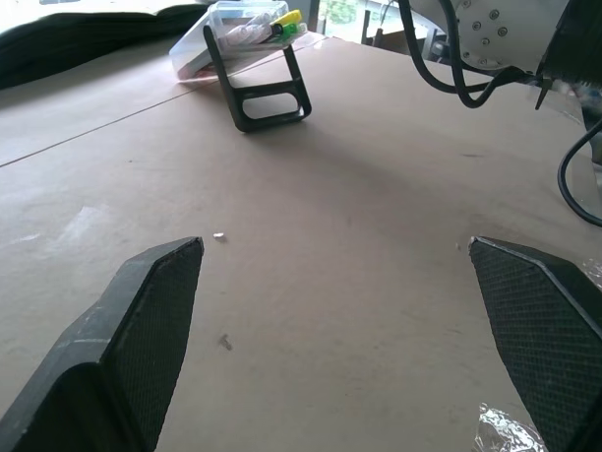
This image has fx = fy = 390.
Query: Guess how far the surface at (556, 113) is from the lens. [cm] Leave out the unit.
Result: 46.1
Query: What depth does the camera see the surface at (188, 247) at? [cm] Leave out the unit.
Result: 9.1
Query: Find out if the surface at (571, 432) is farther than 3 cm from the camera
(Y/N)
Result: Y.
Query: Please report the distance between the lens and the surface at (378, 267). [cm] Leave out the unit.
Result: 22.1
